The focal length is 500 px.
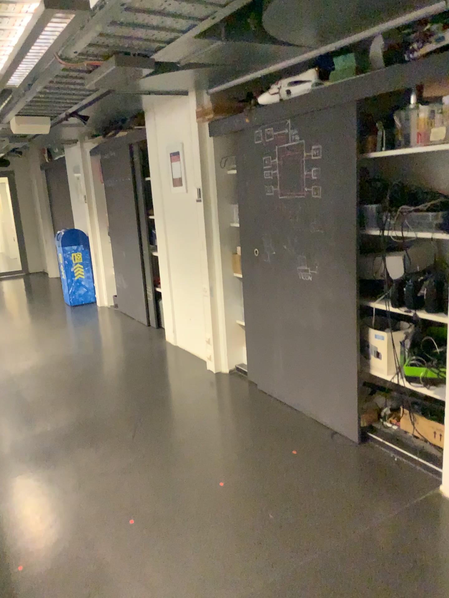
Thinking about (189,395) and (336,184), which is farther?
(189,395)

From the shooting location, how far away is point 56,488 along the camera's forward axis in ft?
8.66

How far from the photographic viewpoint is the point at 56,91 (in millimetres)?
2863

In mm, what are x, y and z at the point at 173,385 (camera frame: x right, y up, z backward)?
(-402, -741, -3951)

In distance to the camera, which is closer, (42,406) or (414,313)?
(414,313)

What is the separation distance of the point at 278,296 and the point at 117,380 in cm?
164

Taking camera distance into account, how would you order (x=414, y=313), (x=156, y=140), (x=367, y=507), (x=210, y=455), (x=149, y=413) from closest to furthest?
(x=367, y=507), (x=414, y=313), (x=210, y=455), (x=149, y=413), (x=156, y=140)

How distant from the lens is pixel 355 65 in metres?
2.51

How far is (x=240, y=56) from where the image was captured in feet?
8.49

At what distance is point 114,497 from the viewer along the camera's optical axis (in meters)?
2.52

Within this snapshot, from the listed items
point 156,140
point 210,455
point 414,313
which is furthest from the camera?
point 156,140

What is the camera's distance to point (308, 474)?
103 inches

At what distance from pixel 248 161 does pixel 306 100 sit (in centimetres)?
70

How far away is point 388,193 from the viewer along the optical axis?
2879 mm

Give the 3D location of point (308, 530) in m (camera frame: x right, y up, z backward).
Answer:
(0.38, -1.05, -2.19)

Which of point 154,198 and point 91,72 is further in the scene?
point 154,198

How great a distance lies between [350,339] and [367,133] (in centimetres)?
114

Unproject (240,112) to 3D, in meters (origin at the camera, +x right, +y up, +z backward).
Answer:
(0.12, 1.28, -3.53)

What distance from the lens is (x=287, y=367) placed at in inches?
133

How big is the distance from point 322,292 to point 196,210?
1.46m

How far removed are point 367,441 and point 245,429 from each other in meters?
0.74

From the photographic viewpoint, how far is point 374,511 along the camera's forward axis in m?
2.27

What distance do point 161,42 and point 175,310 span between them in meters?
2.99
